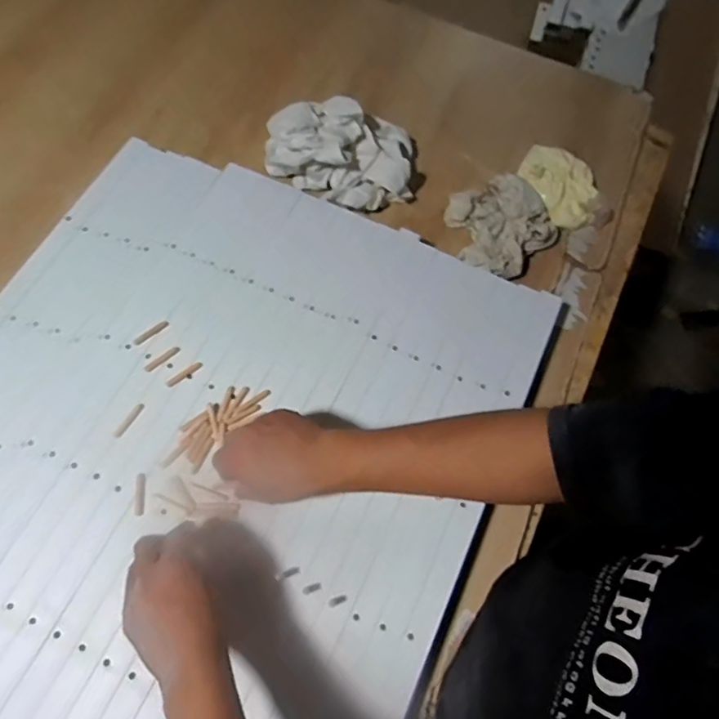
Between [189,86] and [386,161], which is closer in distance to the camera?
[386,161]

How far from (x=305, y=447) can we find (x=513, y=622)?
20.3cm

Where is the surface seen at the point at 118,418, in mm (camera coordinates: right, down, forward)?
(-243, 60, 541)

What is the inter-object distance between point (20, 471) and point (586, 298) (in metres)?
0.655

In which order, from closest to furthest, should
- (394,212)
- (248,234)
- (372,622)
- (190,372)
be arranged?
(372,622), (190,372), (248,234), (394,212)

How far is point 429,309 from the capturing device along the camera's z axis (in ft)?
1.968

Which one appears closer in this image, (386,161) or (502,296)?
(502,296)

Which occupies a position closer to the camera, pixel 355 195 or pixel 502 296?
pixel 502 296

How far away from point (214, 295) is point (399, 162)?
284 mm

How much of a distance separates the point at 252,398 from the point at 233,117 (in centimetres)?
48.1

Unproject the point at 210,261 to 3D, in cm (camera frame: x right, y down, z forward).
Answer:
(-17.1, -11.2, 61.5)

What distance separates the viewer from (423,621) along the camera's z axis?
0.485m

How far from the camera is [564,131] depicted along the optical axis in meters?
0.799

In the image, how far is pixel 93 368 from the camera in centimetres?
55.9

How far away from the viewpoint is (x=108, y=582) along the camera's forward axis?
493 mm

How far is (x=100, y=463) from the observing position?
52.7cm

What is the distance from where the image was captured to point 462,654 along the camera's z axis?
1.502ft

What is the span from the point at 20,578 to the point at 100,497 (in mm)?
93

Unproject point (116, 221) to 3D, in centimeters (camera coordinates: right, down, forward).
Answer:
(-28.4, -16.2, 62.9)

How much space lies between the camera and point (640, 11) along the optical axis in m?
1.735

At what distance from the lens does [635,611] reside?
0.252 m

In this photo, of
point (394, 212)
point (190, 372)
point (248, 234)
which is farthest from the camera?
point (394, 212)

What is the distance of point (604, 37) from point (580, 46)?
72 mm
